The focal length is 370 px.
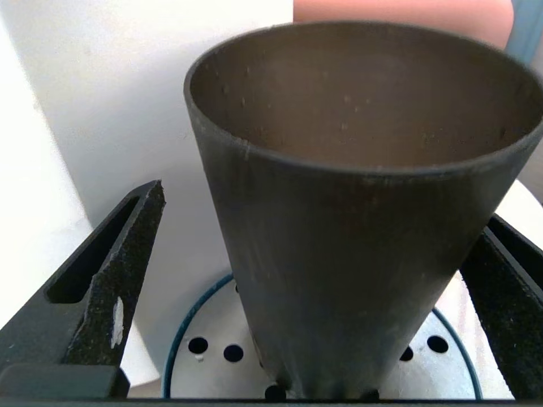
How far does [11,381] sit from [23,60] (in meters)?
0.07

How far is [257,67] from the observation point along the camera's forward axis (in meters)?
0.11

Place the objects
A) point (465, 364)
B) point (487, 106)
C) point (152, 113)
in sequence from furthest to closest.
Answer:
1. point (465, 364)
2. point (152, 113)
3. point (487, 106)

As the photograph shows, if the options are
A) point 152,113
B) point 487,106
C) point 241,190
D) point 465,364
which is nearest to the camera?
point 241,190

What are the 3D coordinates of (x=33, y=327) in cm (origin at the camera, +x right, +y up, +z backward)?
(-4.6, -2.4, -7.0)

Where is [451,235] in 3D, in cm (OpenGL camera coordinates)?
(3.4, -0.6, -7.0)

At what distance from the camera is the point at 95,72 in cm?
9.9

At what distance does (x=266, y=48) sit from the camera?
4.31 inches

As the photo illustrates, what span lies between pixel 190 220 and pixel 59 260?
0.05m

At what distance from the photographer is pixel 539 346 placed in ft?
0.24

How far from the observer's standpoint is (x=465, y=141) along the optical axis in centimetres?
9.9

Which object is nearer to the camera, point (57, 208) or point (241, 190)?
point (241, 190)

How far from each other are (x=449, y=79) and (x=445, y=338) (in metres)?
0.10

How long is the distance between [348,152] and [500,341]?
0.07 meters

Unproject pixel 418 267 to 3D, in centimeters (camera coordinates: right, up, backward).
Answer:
(3.0, -1.3, -7.5)

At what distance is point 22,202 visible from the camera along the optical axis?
0.11 meters

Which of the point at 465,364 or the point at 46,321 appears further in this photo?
the point at 465,364

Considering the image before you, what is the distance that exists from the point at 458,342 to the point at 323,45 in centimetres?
12.6

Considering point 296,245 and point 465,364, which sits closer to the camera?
point 296,245

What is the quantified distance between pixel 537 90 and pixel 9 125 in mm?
122

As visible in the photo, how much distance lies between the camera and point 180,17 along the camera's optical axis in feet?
0.36

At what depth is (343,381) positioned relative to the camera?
0.378 ft

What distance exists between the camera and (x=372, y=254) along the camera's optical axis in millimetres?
69
